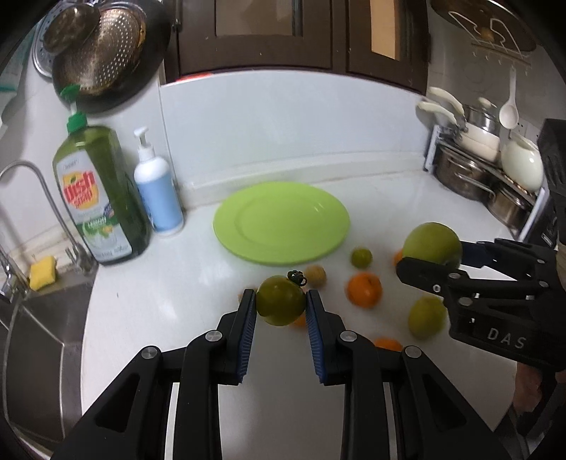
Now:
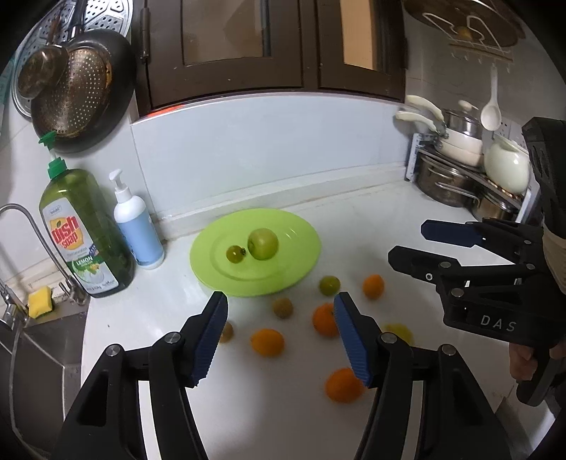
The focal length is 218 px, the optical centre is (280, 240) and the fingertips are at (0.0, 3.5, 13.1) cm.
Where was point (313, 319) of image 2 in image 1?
[346, 289]
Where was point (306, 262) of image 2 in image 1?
[335, 234]
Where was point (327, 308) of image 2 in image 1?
[363, 276]
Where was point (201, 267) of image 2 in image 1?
[225, 234]
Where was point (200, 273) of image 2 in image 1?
[224, 239]
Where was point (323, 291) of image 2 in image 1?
[354, 262]
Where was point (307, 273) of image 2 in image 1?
[336, 245]
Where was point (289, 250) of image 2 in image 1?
[317, 222]
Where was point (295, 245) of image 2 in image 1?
[323, 218]
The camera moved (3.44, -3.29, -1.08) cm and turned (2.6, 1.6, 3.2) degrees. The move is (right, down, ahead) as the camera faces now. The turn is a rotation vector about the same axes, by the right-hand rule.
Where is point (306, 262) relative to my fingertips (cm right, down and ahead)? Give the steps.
In image 1: (335, 234)
Lens distortion: too large to triangulate
Estimated depth ~ 33.1 cm
Right of the camera = (x - centre x) * depth / focal length = (306 - 280) * 33.1 / 218 = 3.9 cm
Down from the camera = (y - centre y) * depth / focal length = (262 - 240) * 33.1 / 218 = 3.3 cm
From the fingertips = (right, down, depth) - fingertips = (3.9, 3.3, 33.1) - (0.0, 3.5, 13.1) = (3.9, -0.2, 20.0) cm
Between the fingers? no
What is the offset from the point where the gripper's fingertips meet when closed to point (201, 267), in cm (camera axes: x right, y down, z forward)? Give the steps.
In image 1: (225, 234)
Lens distortion: too large to triangulate
Estimated depth ~ 32.6 cm
Right of the camera ~ -12.4 cm
Down from the camera ~ 4.4 cm
From the fingertips = (right, down, depth) - fingertips = (-12.4, 4.4, 32.6) - (0.0, 3.5, 13.1) = (-12.4, 0.9, 19.5) cm
Between the fingers? no
